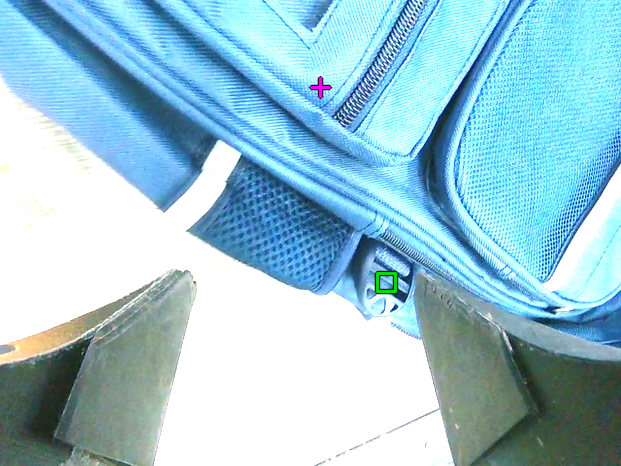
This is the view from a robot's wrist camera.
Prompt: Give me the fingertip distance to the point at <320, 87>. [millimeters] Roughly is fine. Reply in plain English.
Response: Approximately 72 mm.

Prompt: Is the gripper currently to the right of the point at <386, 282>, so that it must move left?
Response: No

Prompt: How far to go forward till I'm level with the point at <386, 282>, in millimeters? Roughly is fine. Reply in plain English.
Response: Approx. 14 mm.

